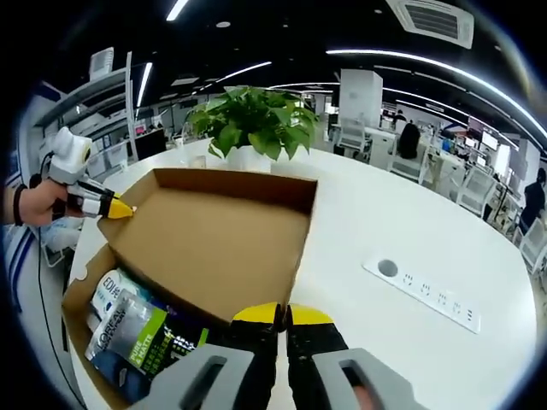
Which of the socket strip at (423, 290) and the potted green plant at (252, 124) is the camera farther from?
potted green plant
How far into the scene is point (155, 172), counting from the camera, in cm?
25.9
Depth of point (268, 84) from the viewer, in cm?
473.9
